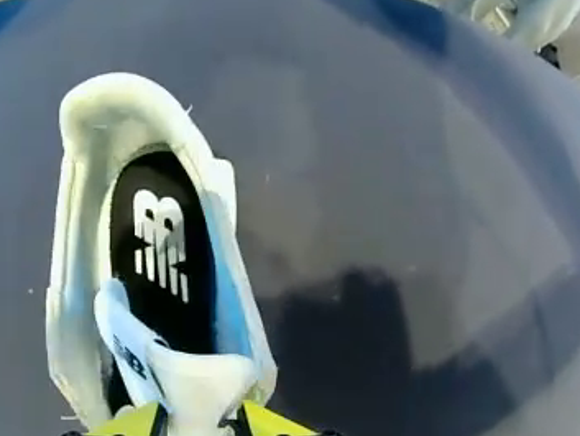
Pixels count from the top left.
As the crow flies, the surface at <71, 48> to the tongue at <181, 379> is 27.4 cm.
As the crow flies, the surface at <317, 310> to the surface at <474, 153> is 19.8 cm.
As the crow flies, the surface at <474, 354> to the surface at <45, 33> is 45.5 cm.
As the crow flies, the surface at <59, 17> to the surface at <199, 129> is 18.6 cm.
In camera coordinates, the surface at <59, 17> has a depth of 22.8 cm.
The depth of the surface at <45, 33> exceeds that of the tongue at <181, 379> by 12.5 cm.
The image puts the surface at <474, 153> at a depth of 27.7 cm.
The distance between the lens and the surface at <474, 354> is 24.3 cm.
